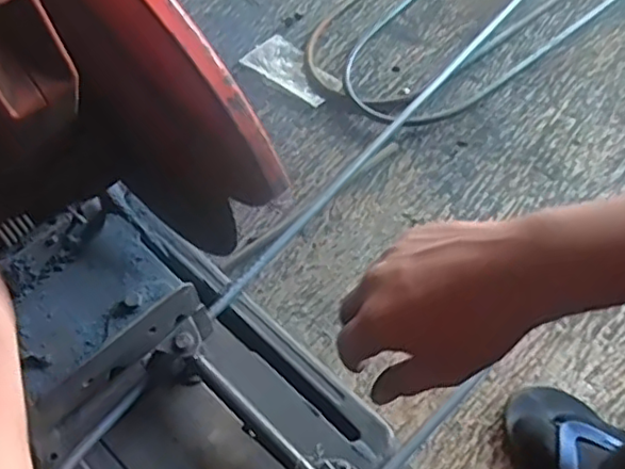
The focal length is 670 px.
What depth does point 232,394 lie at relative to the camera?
2.016ft

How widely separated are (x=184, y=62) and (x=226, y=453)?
1.313ft

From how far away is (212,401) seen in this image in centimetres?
63.5

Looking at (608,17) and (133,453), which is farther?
(608,17)

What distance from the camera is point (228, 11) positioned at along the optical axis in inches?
41.13

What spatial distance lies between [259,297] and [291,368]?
141mm

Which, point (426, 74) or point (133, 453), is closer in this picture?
point (133, 453)

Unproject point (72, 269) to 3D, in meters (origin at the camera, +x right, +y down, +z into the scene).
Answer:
(-0.259, 0.037, 0.720)

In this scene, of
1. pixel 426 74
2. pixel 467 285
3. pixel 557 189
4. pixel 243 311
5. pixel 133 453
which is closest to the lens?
pixel 467 285

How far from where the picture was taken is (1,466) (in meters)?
0.231

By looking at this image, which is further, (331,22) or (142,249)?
(331,22)

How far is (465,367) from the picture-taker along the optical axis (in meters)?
0.350

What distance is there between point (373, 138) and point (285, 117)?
12.7cm

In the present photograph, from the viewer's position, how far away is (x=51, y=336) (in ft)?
2.229

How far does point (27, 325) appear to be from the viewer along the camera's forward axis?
68.9 centimetres

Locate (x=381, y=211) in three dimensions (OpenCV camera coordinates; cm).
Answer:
(8.8, -2.9, 84.2)

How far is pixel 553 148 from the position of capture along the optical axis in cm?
89.2

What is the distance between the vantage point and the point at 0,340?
250 millimetres

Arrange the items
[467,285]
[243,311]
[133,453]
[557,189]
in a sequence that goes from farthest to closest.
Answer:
1. [557,189]
2. [243,311]
3. [133,453]
4. [467,285]

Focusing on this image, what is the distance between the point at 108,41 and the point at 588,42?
0.826 m

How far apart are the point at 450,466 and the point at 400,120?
1.473 feet

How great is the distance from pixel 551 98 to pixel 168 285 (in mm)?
589

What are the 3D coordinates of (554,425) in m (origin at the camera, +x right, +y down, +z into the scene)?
(0.241, 0.191, 0.664)
